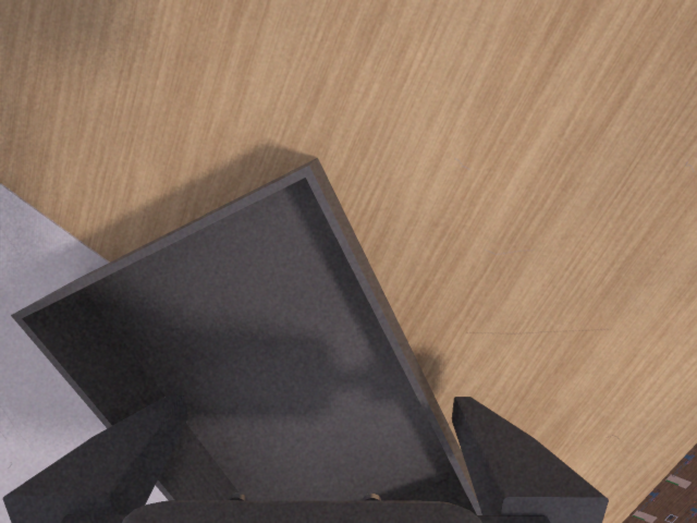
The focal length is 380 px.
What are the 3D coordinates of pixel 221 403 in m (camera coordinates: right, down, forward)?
(-0.056, 0.063, 0.170)

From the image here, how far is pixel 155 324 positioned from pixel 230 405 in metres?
0.049

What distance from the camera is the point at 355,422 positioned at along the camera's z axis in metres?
0.174

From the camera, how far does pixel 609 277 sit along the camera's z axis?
15.5 cm

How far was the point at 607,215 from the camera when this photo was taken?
0.481 feet

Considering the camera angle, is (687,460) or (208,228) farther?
(687,460)

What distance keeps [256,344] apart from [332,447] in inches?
2.47

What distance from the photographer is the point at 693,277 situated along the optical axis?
155mm

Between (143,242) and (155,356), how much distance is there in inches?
1.95

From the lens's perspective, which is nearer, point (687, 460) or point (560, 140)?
point (560, 140)

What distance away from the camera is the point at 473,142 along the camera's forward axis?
13.8cm

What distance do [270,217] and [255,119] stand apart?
3.5 cm

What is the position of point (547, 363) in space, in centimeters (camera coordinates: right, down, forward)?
(8.7, 4.5, 16.8)

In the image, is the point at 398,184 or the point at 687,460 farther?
the point at 687,460

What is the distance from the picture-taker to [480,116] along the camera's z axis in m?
0.135

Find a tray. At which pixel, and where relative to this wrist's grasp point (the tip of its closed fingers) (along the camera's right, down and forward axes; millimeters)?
(259, 355), offset (-26, -18, 9)

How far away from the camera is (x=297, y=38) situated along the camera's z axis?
0.418 feet

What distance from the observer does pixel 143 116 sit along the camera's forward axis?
13.5cm
